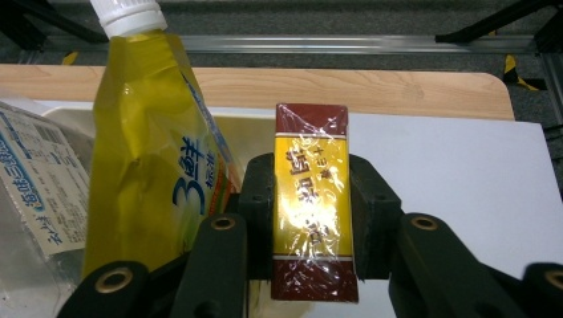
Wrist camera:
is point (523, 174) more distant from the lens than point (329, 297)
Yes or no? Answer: Yes
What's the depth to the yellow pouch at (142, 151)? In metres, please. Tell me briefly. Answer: About 0.082 m from the camera.
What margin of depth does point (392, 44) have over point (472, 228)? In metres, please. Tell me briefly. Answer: About 0.830 m further away.
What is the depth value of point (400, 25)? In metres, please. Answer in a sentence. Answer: That's 1.119 m.
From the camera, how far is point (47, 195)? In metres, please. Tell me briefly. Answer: Close to 0.143 m.
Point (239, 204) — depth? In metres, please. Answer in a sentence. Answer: The camera is 0.076 m from point (239, 204).
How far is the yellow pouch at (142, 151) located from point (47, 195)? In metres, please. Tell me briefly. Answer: Close to 0.100 m.
